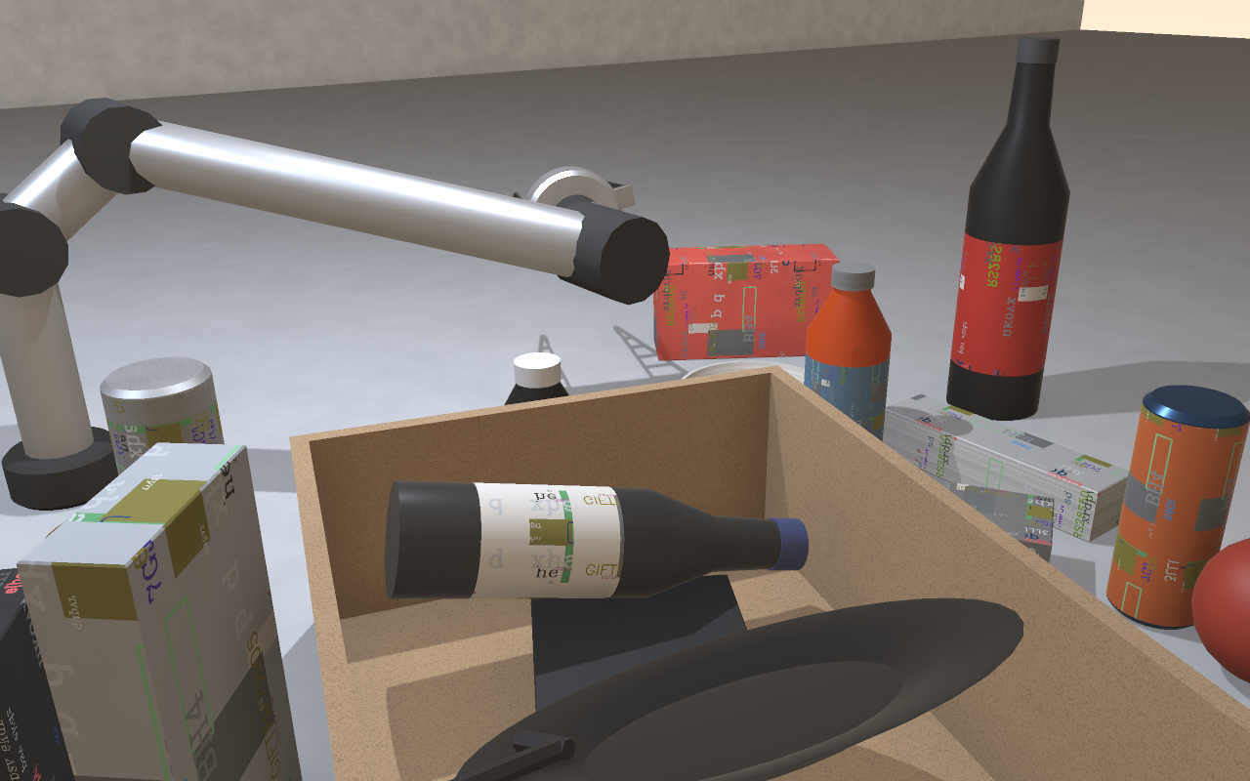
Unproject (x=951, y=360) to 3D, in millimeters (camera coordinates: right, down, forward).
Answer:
(280, -26, 899)

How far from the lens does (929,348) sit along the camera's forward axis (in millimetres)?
1040

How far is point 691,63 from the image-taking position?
380.6 centimetres

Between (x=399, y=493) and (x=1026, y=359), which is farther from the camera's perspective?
(x=1026, y=359)

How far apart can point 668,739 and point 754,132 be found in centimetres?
204.7

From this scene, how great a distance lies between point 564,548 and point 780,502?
0.622ft

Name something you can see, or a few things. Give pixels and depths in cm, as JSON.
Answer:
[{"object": "bottle", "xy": [1012, 252], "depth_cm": 82.3}, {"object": "box", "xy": [1007, 463], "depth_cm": 73.0}]

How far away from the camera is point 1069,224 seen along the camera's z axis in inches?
59.17

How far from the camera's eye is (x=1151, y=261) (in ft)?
4.325

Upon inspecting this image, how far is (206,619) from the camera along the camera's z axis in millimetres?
395

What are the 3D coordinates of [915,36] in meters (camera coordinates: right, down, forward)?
(1.276, -1.555, 4.608)

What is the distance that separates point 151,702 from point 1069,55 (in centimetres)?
423.1

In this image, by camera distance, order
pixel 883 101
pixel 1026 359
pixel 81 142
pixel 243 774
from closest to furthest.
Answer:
pixel 243 774 → pixel 81 142 → pixel 1026 359 → pixel 883 101

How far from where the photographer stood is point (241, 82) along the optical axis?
10.440 feet

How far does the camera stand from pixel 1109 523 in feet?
2.309

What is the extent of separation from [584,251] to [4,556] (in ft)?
1.427

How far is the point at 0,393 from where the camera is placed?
961 mm

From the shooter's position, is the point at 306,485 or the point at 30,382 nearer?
the point at 306,485
